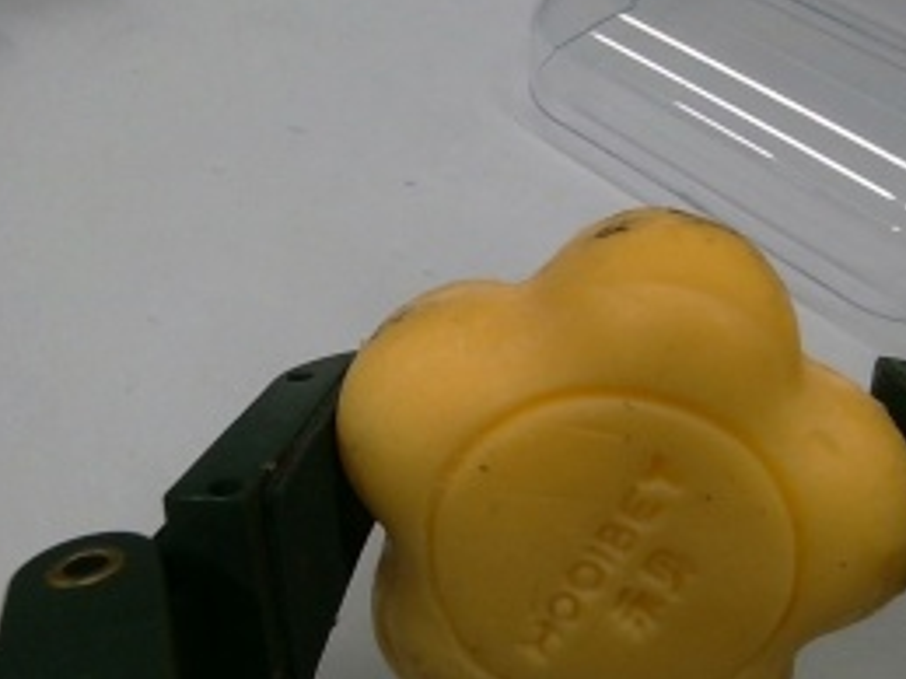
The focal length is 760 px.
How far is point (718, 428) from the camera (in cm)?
6.9
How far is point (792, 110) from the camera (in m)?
0.203
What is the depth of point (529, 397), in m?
0.070
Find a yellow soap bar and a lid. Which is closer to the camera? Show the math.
Yellow soap bar: pixel (638, 484), depth ≈ 7.0 cm
Lid: pixel (823, 96), depth ≈ 20.7 cm
Depths: 7.0 < 20.7
Answer: yellow soap bar
